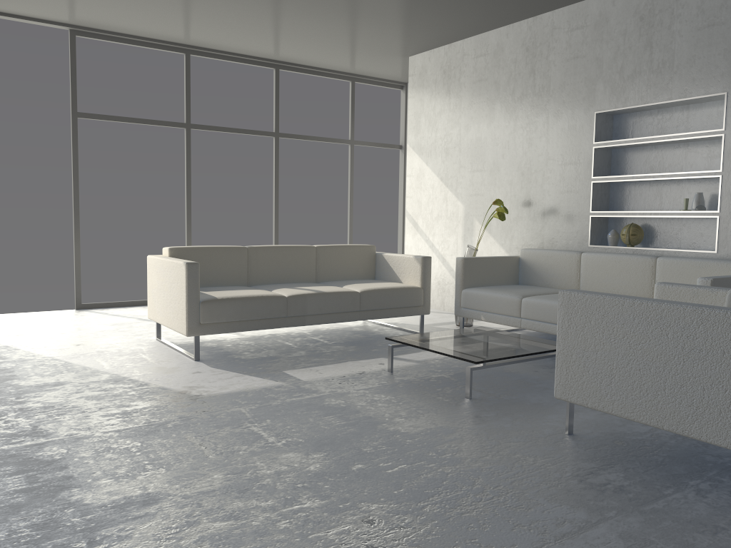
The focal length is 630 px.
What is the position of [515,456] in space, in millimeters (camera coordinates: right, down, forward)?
(551, 669, 2322)

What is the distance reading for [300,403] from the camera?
9.66 feet

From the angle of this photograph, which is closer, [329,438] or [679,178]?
[329,438]

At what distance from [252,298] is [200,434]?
1.50 meters

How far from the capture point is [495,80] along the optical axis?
5429 mm

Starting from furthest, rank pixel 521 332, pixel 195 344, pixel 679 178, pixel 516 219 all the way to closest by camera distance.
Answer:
1. pixel 516 219
2. pixel 521 332
3. pixel 679 178
4. pixel 195 344

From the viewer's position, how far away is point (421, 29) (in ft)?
17.9

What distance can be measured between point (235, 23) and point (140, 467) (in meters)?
4.26

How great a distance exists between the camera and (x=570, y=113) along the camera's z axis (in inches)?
190

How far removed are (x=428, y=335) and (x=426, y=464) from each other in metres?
1.50

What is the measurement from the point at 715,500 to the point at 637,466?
0.98ft

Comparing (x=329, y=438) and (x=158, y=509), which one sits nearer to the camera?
(x=158, y=509)

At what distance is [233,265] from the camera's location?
14.7 ft

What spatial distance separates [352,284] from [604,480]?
2.78 metres

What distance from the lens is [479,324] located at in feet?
17.4

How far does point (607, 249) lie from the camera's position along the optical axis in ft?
15.1

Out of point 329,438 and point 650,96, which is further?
point 650,96

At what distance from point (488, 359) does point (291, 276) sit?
2083 millimetres

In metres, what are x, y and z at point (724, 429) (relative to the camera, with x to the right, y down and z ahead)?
(1.13, 0.49, 1.99)

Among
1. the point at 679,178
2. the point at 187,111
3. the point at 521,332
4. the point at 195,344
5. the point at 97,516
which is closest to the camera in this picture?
the point at 97,516

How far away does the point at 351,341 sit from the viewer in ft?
14.7

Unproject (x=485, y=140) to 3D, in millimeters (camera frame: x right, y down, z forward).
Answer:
(1049, -1174, 5551)

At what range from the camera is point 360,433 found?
2.54 metres
